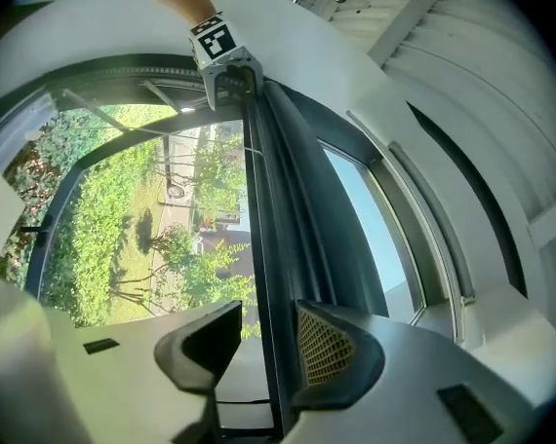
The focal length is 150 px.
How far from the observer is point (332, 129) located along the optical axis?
530mm

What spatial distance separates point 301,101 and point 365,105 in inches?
9.90

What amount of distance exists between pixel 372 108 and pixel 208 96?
22.73 inches

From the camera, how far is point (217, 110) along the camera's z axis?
0.365 m

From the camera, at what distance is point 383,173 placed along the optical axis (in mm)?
657

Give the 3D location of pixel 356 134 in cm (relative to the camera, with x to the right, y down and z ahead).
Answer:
(34.3, -37.9, 55.5)

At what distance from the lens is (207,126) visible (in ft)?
1.253

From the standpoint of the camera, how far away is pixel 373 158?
682 millimetres

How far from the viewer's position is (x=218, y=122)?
0.391 metres

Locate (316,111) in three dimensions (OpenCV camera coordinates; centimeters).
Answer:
(14.2, -39.6, 45.6)

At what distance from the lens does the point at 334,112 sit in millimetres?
463

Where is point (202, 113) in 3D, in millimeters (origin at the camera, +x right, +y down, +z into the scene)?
(-224, -336, 361)

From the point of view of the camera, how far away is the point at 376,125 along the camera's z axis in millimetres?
512

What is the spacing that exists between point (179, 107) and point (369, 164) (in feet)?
2.895

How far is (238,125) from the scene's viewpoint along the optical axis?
0.391 meters

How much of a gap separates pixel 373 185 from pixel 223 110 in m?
0.750

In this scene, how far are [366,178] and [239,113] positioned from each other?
668 mm
